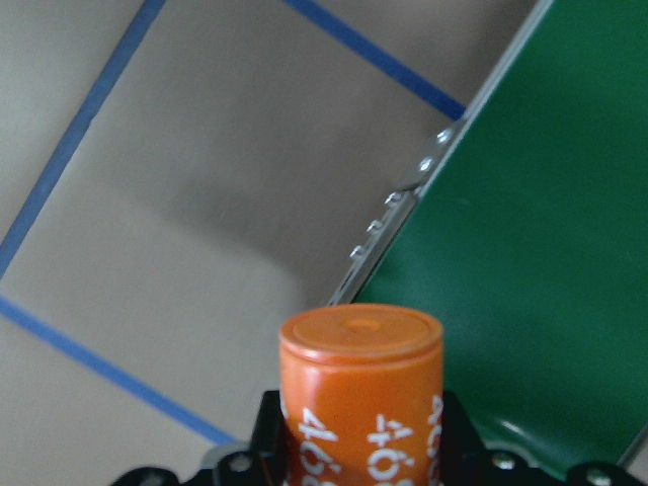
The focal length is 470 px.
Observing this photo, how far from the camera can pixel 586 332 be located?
0.688 feet

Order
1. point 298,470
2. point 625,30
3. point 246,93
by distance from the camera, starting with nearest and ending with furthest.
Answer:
point 298,470 < point 625,30 < point 246,93

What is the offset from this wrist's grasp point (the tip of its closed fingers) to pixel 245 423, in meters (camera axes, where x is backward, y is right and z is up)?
(-0.127, -0.063, -0.053)

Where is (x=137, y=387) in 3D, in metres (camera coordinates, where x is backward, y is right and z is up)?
(-0.283, -0.116, -0.088)

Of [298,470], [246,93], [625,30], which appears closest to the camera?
[298,470]

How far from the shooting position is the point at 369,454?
11.8 cm

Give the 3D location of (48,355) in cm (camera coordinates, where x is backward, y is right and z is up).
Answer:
(-28.0, -16.8, -6.8)

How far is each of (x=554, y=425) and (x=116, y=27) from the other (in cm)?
30.6

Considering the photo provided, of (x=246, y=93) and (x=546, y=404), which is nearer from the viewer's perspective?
(x=546, y=404)

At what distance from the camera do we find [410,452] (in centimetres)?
12.1

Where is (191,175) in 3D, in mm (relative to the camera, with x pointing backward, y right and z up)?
(-271, -79, 39)

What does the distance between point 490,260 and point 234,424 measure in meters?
0.184

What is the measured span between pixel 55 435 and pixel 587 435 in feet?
0.973

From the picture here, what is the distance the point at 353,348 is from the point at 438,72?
0.664 ft

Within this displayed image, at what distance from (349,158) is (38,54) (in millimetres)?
185

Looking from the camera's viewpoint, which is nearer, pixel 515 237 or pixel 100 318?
pixel 515 237

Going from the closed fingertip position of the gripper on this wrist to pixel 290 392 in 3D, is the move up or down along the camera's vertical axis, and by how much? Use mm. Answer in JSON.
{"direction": "up", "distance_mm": 18}

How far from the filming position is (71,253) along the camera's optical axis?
0.274m

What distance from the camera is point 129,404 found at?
0.284 metres

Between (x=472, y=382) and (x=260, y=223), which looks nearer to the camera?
(x=472, y=382)

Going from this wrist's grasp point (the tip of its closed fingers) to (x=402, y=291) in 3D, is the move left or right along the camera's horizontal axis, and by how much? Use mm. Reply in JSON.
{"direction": "right", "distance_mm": 21}

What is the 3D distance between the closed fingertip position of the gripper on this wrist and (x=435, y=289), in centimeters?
6.9

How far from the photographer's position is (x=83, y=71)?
0.264 metres

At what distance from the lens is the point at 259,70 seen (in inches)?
10.48

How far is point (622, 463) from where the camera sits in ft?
0.711

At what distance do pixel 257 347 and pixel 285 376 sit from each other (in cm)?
15.8

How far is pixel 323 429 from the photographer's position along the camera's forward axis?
120 millimetres
